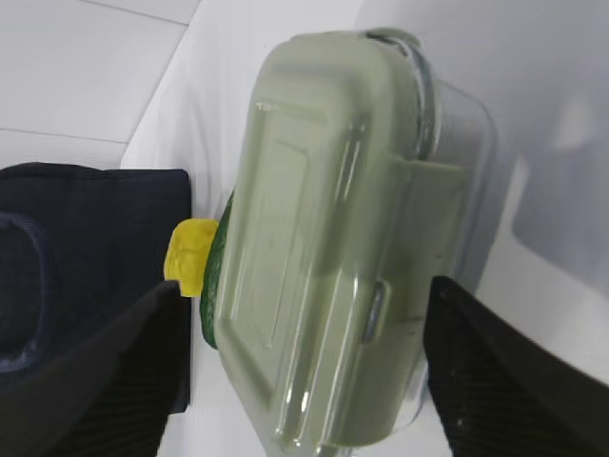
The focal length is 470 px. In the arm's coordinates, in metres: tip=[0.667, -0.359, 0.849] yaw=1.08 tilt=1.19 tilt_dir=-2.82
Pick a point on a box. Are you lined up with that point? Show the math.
Box: at (333, 239)
Spot straight below the gripper: (352, 310)
Error right in the picture ≈ 0.000 m
Error up in the picture ≈ 0.019 m
Picture right, in the arm's axes = (cos(yaw), sin(yaw)) = (cos(1.08), sin(1.08)) = (0.471, 0.882)
Picture up, in the arm's axes = (-sin(yaw), cos(yaw)) = (-0.882, 0.471)
Move = error right · picture right + error up · picture up = 0.000 · (0.471, 0.882) + 0.019 · (-0.882, 0.471) = (-0.017, 0.009) m
New position = tip + move = (0.667, -0.359) + (-0.017, 0.009) = (0.650, -0.350) m
Length of the move = √((-0.017)² + 0.009²) = 0.019 m
Lined up (within 0.02 m)? 0.019 < 0.02, so yes
